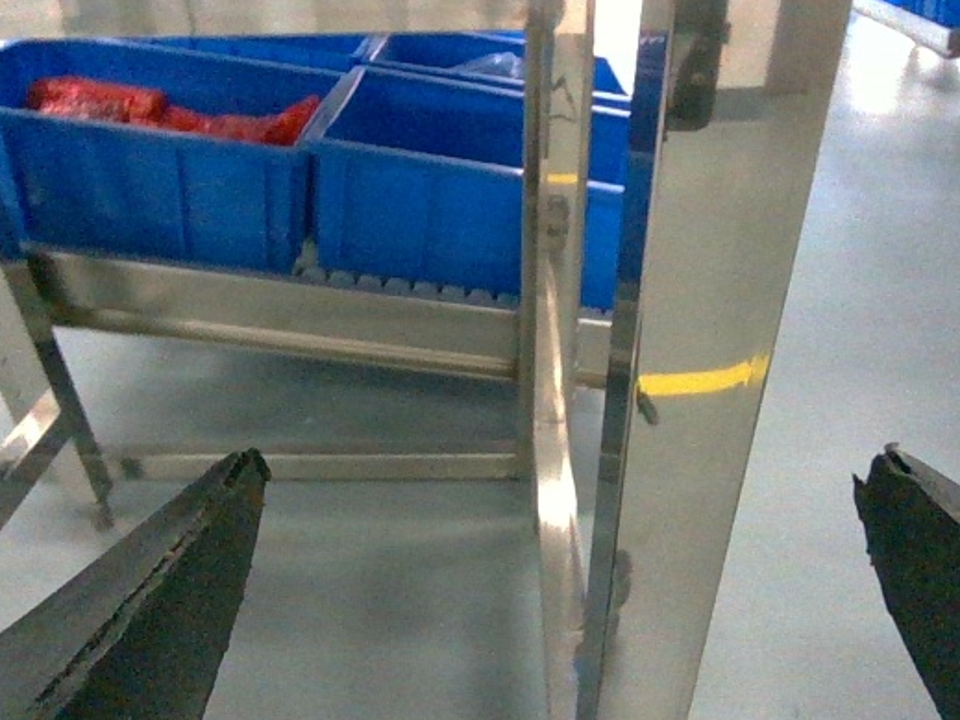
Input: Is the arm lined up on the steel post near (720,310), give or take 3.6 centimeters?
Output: No
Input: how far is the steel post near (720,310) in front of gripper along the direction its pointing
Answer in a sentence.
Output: For the fingertips to be even with the steel post near (720,310), the arm must advance 8.6 centimeters.
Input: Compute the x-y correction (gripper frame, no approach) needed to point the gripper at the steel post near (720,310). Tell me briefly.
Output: It's 4.7 centimeters to the right and 2.4 centimeters down.
